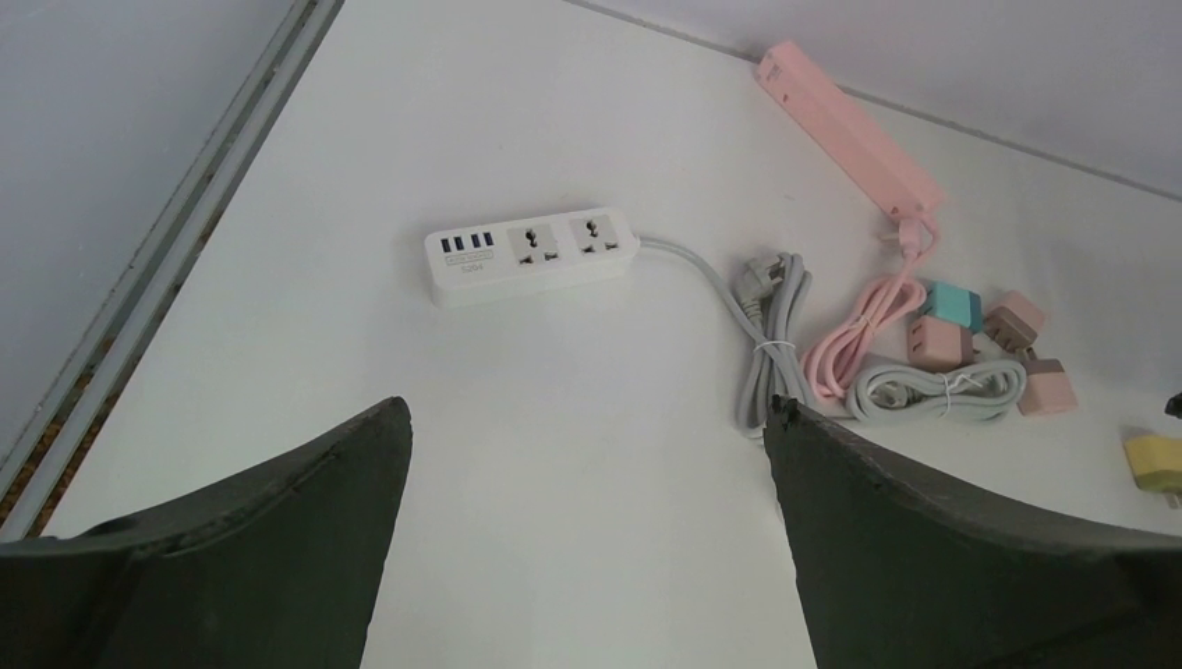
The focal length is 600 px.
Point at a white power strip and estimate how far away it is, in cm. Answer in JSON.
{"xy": [498, 261], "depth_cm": 43.3}
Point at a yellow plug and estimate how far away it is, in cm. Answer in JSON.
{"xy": [1154, 452], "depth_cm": 51.1}
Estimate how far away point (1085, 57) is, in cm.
60.9
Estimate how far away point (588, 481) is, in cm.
41.0
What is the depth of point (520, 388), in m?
0.427
